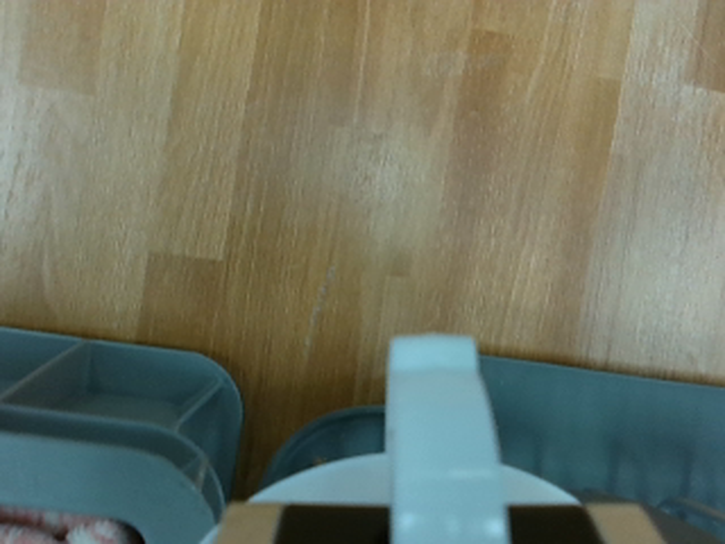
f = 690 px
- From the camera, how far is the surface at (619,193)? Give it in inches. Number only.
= 11.3
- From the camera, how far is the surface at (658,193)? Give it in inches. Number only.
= 11.4
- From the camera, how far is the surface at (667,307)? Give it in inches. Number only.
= 11.6
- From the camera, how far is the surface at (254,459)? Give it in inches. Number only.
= 10.8
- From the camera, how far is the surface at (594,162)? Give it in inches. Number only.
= 11.2
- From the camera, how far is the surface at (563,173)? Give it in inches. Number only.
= 11.2
